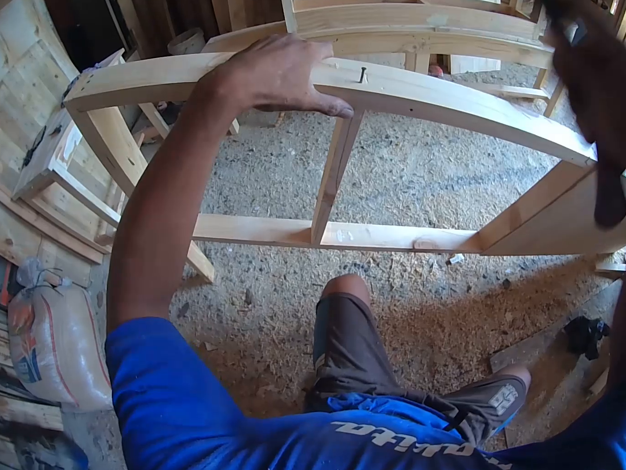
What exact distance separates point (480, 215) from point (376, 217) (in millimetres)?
453

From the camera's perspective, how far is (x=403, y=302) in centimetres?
92.7

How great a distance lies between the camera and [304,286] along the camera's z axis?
1.03 m

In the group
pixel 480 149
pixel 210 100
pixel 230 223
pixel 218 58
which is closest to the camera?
pixel 210 100

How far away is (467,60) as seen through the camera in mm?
1397

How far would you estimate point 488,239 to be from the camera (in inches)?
27.00

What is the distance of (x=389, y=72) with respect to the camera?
0.942ft

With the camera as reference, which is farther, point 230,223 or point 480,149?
point 480,149

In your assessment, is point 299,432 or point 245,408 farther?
point 245,408

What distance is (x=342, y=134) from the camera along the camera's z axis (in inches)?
13.32

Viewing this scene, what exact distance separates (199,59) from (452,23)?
113.4 centimetres

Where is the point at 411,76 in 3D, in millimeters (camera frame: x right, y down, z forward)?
(117, -195, 289)

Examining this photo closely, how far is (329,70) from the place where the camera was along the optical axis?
0.28 meters

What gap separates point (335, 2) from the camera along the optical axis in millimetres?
1097

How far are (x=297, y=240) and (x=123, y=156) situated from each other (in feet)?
1.40

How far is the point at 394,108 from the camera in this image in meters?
0.29

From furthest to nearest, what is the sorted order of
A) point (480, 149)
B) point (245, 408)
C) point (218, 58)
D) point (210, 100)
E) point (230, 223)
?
point (480, 149)
point (245, 408)
point (230, 223)
point (218, 58)
point (210, 100)

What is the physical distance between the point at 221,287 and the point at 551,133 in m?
1.16

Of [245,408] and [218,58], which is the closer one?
[218,58]

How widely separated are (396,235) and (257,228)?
352mm

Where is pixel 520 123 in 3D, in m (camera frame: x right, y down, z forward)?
(0.291, -0.157, 0.293)

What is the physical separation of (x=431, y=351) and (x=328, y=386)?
0.46 meters

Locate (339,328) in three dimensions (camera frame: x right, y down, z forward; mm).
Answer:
(58, 217, 625)
